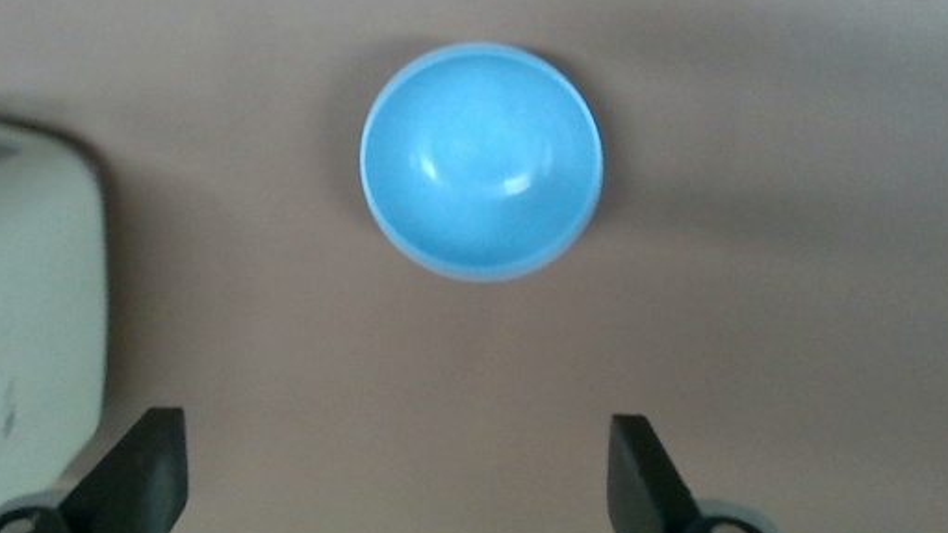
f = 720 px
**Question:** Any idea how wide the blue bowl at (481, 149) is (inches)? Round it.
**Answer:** 5 inches or so.

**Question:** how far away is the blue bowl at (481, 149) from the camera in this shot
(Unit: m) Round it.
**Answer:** Looks like 0.45 meters.

